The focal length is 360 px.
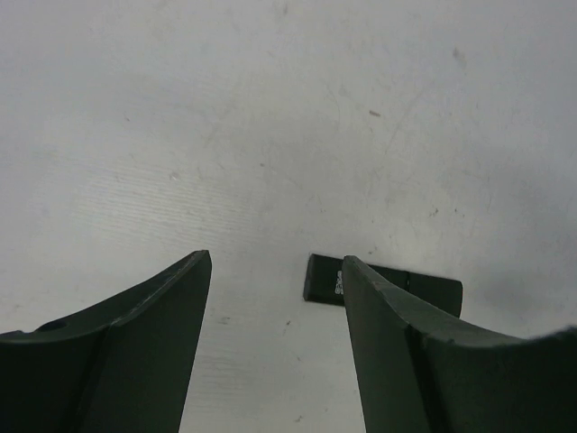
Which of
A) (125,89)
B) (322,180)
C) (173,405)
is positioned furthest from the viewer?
(322,180)

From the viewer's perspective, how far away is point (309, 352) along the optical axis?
0.979ft

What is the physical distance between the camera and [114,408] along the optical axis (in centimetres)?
7.3

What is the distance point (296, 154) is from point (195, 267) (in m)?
0.199

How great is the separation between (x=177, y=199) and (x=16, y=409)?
233 millimetres

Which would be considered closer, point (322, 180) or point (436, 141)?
point (322, 180)

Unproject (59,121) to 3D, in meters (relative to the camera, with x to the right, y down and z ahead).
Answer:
(-0.166, -0.072, 0.255)

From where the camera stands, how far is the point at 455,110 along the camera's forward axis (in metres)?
0.365

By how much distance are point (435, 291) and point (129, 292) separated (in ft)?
0.964

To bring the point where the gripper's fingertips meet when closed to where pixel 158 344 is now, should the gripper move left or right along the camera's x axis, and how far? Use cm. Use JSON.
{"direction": "left", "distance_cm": 3.0}

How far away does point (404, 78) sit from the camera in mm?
349

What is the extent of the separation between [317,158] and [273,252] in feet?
0.301

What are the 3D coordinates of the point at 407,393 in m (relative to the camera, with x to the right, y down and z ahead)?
(0.024, 0.034, 0.069)

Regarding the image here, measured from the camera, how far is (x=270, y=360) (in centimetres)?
28.8

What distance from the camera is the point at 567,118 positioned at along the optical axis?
415 millimetres

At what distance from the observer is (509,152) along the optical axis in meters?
0.383

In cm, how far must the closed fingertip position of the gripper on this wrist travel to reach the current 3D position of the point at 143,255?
15.5

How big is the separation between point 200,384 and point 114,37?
0.276 metres

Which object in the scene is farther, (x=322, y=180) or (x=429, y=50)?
(x=429, y=50)

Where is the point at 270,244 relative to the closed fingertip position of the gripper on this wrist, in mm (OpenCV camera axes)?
(-8, 2, 146)

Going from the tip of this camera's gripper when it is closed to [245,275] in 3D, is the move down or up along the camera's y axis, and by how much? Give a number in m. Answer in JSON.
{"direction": "down", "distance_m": 0.027}

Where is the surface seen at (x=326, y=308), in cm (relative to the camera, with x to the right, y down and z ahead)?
(3.5, 7.6, 30.6)

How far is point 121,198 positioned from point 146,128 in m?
0.058

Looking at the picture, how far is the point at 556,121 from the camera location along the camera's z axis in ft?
1.340

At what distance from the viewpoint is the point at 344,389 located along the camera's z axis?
0.305 m

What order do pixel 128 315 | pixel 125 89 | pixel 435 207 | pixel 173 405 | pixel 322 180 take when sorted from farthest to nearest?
1. pixel 435 207
2. pixel 322 180
3. pixel 125 89
4. pixel 173 405
5. pixel 128 315

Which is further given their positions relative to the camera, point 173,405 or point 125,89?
point 125,89
